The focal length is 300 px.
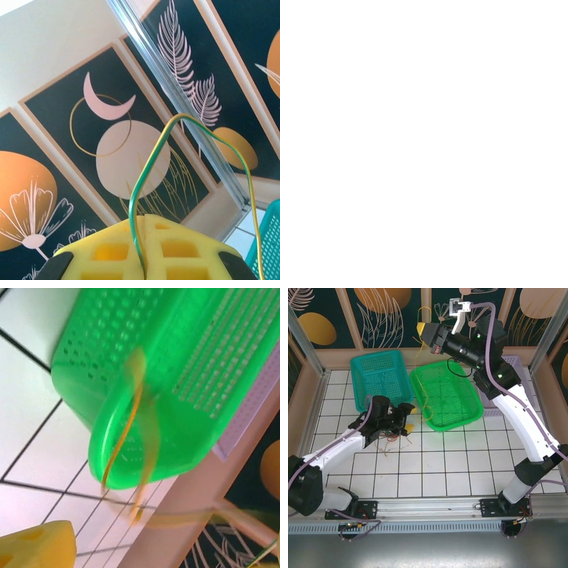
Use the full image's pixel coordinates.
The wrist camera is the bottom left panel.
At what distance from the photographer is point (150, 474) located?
0.264 m

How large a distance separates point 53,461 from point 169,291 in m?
0.216

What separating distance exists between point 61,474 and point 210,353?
232 millimetres

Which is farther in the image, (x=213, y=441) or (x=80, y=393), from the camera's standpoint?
(x=213, y=441)

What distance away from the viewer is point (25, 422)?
0.842 ft

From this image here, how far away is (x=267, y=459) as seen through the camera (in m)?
0.722

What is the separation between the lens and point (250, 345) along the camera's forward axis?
367mm

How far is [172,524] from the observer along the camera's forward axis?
0.747 meters

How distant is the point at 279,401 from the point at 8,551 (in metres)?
0.789

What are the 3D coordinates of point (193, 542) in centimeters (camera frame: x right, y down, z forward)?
(12.9, 27.5, 72.2)

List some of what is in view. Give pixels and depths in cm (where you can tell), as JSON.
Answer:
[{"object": "blurred tan wire", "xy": [149, 438]}, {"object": "green basket", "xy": [180, 330], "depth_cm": 36.1}]

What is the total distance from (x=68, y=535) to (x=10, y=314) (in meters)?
0.159

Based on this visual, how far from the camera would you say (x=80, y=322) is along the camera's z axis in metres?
0.216

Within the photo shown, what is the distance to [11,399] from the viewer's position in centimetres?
23.5

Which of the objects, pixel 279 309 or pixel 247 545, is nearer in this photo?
pixel 279 309

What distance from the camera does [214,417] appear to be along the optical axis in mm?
385

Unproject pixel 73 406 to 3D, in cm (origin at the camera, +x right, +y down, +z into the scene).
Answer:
(-4.8, -1.6, 22.9)
